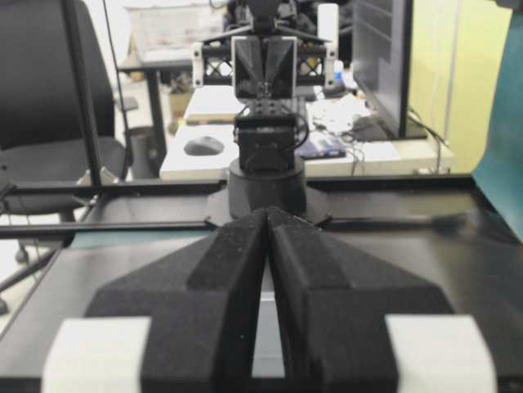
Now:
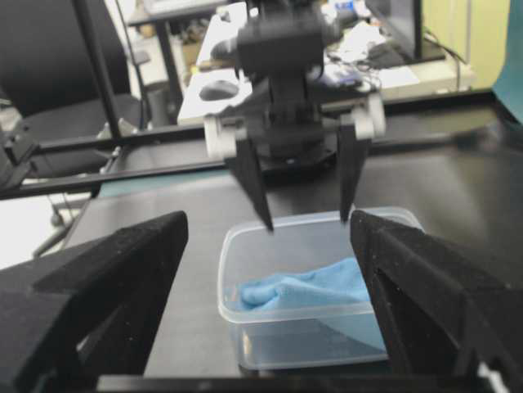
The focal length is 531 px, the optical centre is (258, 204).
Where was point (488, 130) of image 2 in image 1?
[467, 217]
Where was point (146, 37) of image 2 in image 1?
[135, 80]
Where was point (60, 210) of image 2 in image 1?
[27, 247]
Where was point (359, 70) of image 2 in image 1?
[344, 141]
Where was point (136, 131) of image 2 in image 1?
[117, 181]
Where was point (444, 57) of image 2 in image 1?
[425, 137]
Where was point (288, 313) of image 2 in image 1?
out of view
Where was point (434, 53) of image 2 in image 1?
[416, 132]
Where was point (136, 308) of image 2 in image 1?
on the gripper
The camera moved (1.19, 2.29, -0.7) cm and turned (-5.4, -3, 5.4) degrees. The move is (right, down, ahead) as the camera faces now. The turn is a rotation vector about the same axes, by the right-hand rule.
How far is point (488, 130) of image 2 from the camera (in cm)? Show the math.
Match in image 1: (467, 217)
Lens distortion: small
Corrected for the turn = (467, 217) rotated by (5.4, 3, -5.4) degrees = (499, 145)
Disparity in y = 145 - 130 = 15 px
Pixels from centre = 145 - 204 = -59 px
Depth = (focal length * move down - pixels from centre * move ahead) / disparity = (531 * 2.29 - (-59) * (-0.7)) / 15 = (1215.99 - 41.3) / 15 = 1174.69 / 15 = 78.3 cm
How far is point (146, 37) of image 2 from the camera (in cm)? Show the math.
Match in image 1: (135, 80)
Lens distortion: small
Corrected for the turn = (135, 80) rotated by (5.4, 3, -5.4) degrees = (148, 39)
Disparity in x = 148 - 146 = 2 px, too small to triangulate
Depth: about 277.9 cm
